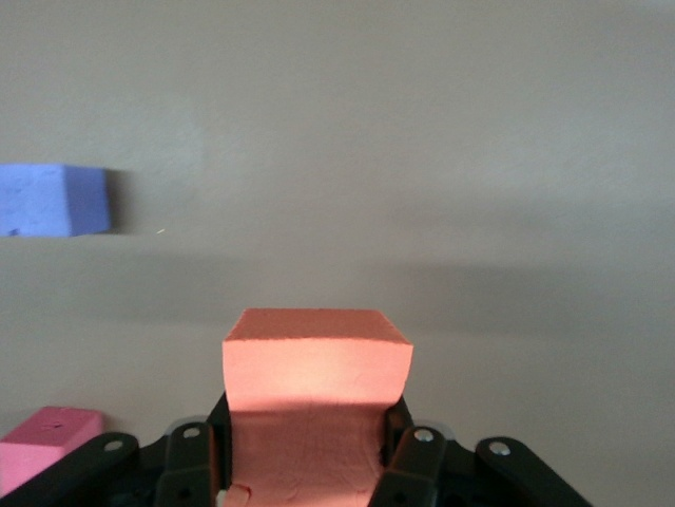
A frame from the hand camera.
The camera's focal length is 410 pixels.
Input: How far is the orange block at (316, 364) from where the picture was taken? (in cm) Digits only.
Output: 12.5
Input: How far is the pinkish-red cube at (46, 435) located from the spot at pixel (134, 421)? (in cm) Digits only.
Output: 7.5
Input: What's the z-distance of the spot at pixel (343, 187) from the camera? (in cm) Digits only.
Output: 38.3
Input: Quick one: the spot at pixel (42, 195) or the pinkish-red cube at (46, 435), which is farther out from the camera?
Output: pinkish-red cube at (46, 435)
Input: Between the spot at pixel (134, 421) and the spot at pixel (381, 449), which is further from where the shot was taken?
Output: spot at pixel (134, 421)
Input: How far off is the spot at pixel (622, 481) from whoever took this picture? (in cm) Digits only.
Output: 43.6
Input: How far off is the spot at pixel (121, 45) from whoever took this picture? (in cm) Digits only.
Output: 36.1
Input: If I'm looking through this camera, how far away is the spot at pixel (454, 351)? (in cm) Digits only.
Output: 41.1
